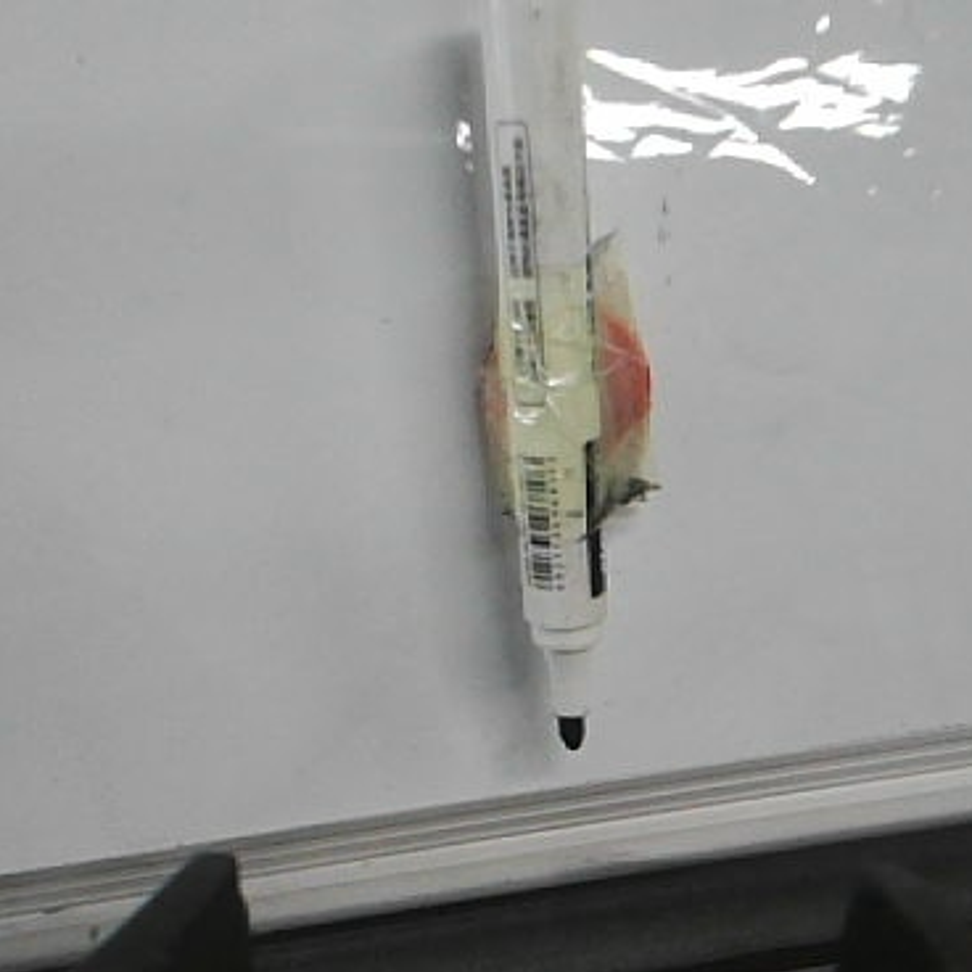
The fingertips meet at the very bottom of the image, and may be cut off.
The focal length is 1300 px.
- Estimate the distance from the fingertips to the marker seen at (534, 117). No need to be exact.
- approximately 5 inches
